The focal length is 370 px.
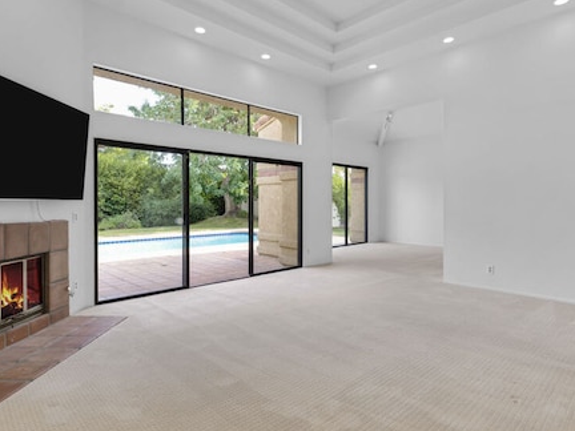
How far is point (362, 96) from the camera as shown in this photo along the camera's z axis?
7111 mm

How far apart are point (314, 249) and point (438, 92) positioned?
12.0 feet

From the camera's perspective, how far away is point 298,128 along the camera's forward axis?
7246 millimetres

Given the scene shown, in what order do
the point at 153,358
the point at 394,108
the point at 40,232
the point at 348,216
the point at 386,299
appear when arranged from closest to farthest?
the point at 153,358
the point at 40,232
the point at 386,299
the point at 394,108
the point at 348,216

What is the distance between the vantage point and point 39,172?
3576 mm

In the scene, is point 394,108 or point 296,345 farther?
point 394,108

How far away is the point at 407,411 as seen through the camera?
2364 millimetres

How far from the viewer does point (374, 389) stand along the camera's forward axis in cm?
264

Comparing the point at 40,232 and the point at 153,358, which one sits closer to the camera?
the point at 153,358

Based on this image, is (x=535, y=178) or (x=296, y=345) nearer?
(x=296, y=345)

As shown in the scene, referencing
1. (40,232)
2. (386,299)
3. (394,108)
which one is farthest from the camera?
(394,108)

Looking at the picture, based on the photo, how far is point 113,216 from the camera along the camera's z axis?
4.90 metres

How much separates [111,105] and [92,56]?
0.61 meters

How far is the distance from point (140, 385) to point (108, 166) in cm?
309

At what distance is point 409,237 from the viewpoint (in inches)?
443

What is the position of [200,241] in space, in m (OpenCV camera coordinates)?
(-1.60, 0.47, 6.82)

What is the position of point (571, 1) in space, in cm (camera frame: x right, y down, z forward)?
(355, -267, 452)

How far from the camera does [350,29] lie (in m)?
5.81

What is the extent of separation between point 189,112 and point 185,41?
3.37 ft

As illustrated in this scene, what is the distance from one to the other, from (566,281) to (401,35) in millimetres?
4195

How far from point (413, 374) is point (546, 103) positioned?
428cm

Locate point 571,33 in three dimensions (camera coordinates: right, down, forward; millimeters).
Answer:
(3696, -2365, 4717)

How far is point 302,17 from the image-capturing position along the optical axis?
5.42 metres
